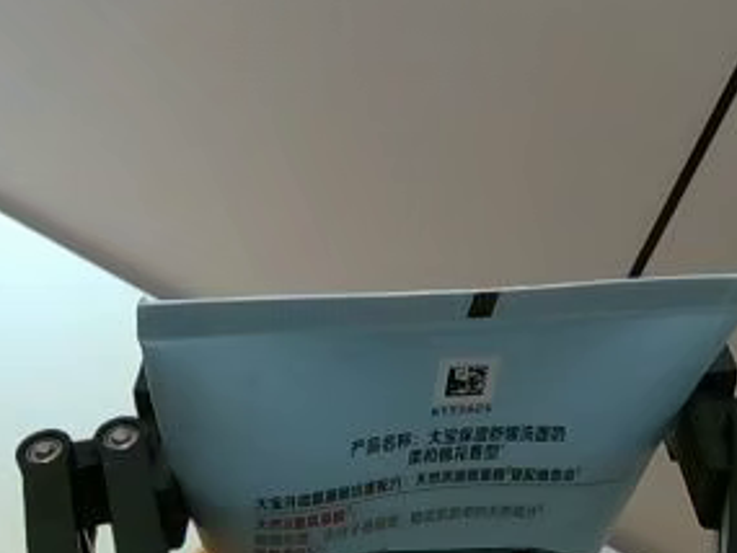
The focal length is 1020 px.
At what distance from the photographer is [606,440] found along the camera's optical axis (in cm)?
16.3

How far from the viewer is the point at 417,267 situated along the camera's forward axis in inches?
16.04

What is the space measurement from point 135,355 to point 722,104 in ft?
0.950

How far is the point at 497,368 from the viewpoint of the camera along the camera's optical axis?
0.505 ft

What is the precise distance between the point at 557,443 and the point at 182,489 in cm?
5.9

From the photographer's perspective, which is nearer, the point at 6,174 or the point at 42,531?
the point at 42,531

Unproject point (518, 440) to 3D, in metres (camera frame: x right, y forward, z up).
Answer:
(0.024, 0.161, -0.026)

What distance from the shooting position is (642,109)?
31.6 cm

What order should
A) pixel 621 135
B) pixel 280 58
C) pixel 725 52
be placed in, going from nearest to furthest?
pixel 725 52 < pixel 621 135 < pixel 280 58

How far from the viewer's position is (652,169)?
12.88 inches

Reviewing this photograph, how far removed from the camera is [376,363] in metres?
0.151

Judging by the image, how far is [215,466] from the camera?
0.157 m

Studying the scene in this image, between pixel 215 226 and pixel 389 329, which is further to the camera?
pixel 215 226

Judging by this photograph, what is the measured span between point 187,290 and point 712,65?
0.282m

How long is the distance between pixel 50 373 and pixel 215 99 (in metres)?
0.150

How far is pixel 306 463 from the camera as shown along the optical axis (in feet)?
0.516

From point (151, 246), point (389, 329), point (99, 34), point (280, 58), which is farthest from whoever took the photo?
point (151, 246)

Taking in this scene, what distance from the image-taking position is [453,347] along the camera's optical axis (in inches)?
5.96

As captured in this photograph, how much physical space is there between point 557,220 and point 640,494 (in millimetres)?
129

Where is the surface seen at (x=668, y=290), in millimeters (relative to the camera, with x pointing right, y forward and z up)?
(45, 153, -2)

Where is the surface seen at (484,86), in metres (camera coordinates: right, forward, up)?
(0.039, 0.341, 0.064)

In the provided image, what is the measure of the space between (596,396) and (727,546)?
2.9cm

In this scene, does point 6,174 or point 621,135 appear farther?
point 6,174
